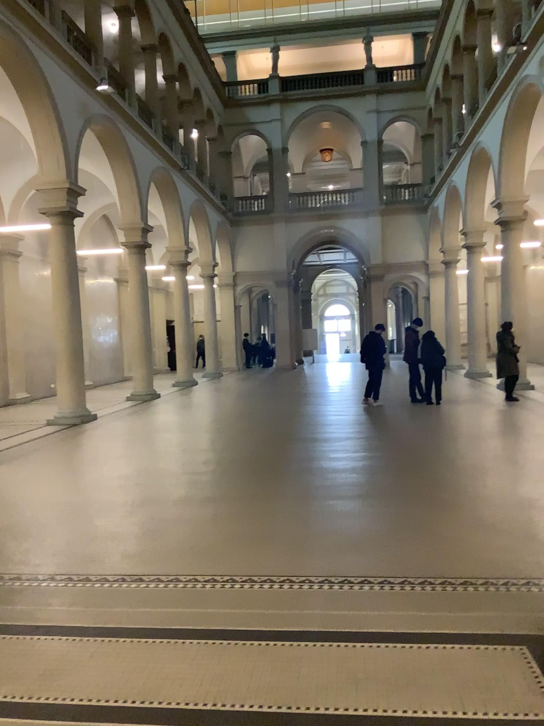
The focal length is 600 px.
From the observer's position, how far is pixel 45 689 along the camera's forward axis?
272 cm

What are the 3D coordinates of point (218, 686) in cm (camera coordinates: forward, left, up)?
(268, 23, -148)

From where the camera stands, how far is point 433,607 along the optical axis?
11.1 feet

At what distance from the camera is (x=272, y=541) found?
176 inches

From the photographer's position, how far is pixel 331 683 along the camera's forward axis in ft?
8.77

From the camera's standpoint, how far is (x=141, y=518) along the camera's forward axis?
496 cm

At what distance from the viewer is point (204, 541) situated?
451 centimetres

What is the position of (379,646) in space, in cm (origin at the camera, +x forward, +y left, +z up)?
(300, -54, -145)

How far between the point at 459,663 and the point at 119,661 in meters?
1.63

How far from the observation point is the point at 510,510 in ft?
15.6

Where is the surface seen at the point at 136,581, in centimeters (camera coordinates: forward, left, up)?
(387, 87, -146)

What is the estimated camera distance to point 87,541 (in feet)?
14.8

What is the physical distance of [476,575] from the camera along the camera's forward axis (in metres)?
3.72

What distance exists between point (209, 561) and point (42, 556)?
1.21 metres
